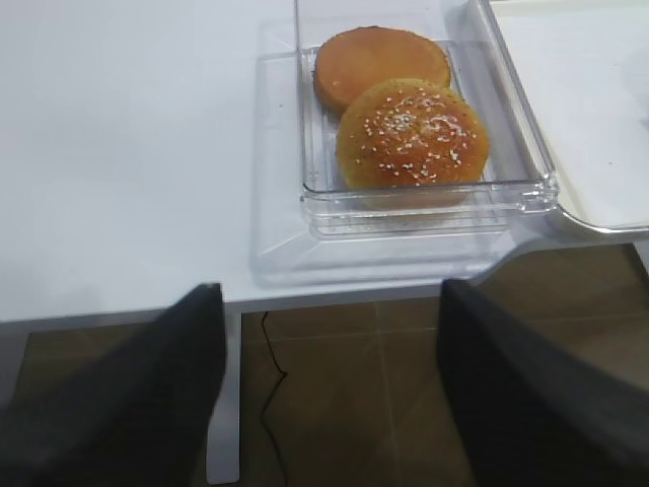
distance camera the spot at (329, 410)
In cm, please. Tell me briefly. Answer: Roughly 105.4 cm.
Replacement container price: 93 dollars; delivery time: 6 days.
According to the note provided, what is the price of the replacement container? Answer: 93 dollars
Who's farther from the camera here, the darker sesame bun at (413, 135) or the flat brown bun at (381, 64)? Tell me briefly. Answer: Probably the flat brown bun.
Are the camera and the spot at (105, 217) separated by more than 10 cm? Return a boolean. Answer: True
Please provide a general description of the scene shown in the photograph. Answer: A clear, open container holding the two halves of a bun rests on a white surface. One half is topped with pale seeds, while the other appears plain. Two dark, blurred gripper fingers extend into the lower part of the view, above a brown floor.
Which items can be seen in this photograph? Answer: A seeded bun top, a plain bun piece, a clear container, a white surface, a dark cable and two gripper fingers are visible.
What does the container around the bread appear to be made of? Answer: Clear plastic
